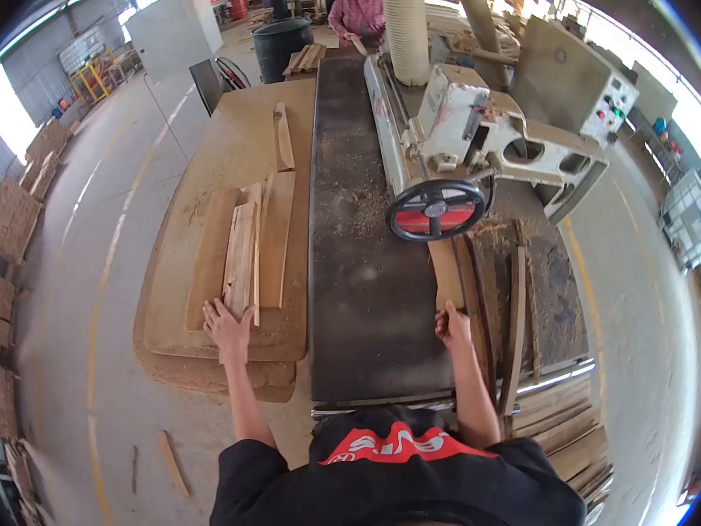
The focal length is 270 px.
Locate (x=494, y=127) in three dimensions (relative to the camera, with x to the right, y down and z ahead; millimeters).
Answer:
(348, -332, 527)

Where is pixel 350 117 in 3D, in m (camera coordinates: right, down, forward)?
(0.004, -0.584, 0.970)

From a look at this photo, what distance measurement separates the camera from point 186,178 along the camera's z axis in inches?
35.61

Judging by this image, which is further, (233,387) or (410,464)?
(233,387)

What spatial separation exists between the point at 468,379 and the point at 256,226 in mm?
677

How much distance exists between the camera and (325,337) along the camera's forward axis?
2.092 feet

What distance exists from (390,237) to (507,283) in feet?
1.220

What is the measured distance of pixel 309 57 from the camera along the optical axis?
1.399 meters

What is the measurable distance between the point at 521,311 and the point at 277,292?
651 mm

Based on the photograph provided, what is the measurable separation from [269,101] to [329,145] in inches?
20.48

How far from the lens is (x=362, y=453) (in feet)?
0.839

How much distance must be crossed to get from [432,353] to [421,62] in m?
0.949

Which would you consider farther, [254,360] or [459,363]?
[254,360]

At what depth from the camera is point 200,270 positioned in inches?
26.79

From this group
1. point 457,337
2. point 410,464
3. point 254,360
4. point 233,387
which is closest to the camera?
point 410,464

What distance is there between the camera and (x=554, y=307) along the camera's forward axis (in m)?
0.644

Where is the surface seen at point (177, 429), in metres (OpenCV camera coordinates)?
(-1.019, 0.969, 1.110)

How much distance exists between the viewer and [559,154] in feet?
1.950

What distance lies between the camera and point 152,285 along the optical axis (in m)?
0.709

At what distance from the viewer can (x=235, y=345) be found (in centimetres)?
53.8

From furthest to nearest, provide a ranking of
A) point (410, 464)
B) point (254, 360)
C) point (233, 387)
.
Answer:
point (254, 360)
point (233, 387)
point (410, 464)

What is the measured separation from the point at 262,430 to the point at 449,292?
21.10 inches
